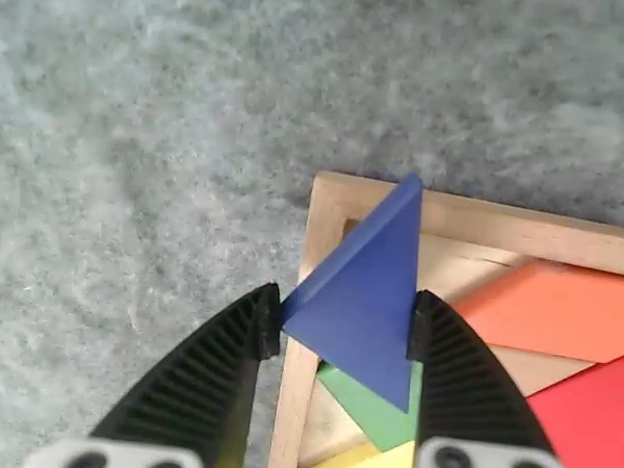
[request] depth from camera for the square wooden tray at (505,226)
Answer in a sentence.
[reply] The square wooden tray at (505,226) sits 0.121 m from the camera.
[request] Camera distance of the point at (237,192)? Answer in a sentence.
[reply] The point at (237,192) appears at a camera distance of 0.138 m.
[request] Tell me: the point at (52,392) or the point at (476,447), which is nearer the camera? Answer in a sentence.
[reply] Looking at the point at (52,392) and the point at (476,447), the camera sits closer to the point at (476,447).
[request] Checking: how far is the point at (373,230) from my camera right now? Answer in a sentence.
[reply] Looking through the camera, the point at (373,230) is about 0.111 m away.
[request] need distance the point at (237,192) to the square wooden tray at (505,226)
Answer in a sentence.
[reply] The estimated distance from the square wooden tray at (505,226) to the point at (237,192) is 0.075 m.
[request] camera to the point at (531,46) distance pls
Answer in a sentence.
[reply] In this image, the depth of the point at (531,46) is roughly 0.112 m.
[request] distance the point at (305,129) and the point at (531,46)
Answer in a sentence.
[reply] The straight-line distance between the point at (305,129) and the point at (531,46) is 0.060 m.
